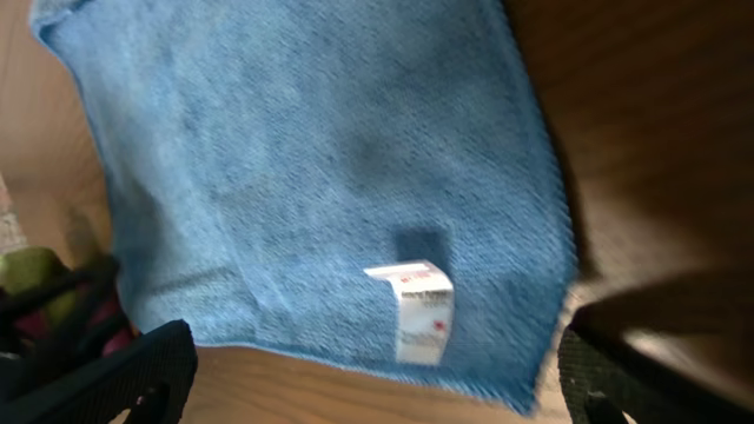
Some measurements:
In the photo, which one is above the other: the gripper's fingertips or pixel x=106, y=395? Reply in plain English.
In the photo, the gripper's fingertips are above pixel x=106, y=395.
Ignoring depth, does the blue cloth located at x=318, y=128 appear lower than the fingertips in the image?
No.
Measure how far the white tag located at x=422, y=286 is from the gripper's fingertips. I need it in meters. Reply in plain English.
From the end effector fingertips to the white tag located at x=422, y=286 it is 0.027 m.
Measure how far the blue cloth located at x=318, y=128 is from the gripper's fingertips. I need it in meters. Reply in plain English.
From the end effector fingertips to the blue cloth located at x=318, y=128 it is 0.073 m.
